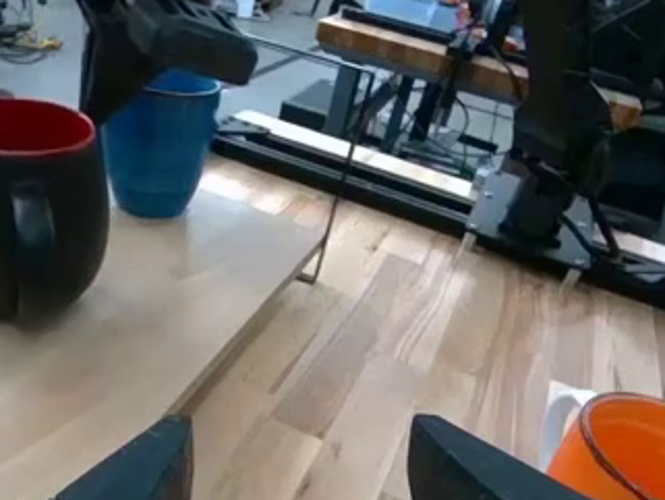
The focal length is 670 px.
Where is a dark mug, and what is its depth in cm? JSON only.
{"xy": [11, 171], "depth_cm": 32.6}
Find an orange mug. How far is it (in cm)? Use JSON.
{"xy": [643, 457], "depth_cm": 34.0}
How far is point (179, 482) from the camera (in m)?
0.09
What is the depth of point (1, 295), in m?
0.36
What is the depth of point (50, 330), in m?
0.39
